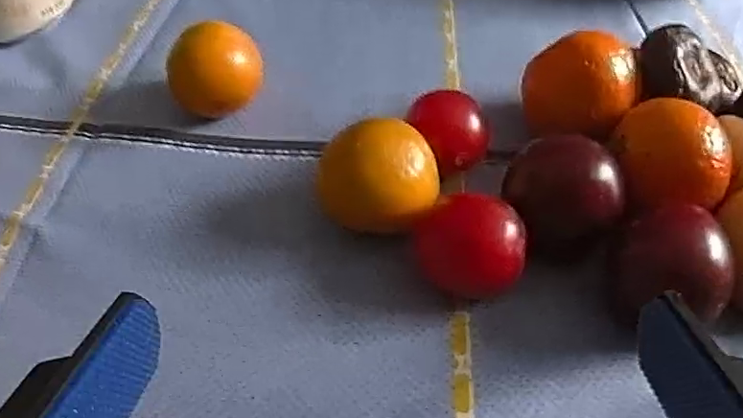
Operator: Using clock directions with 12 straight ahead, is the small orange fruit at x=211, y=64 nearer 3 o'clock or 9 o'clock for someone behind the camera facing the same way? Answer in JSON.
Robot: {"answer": "9 o'clock"}
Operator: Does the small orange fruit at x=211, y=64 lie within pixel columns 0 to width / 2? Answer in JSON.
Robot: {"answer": "yes"}
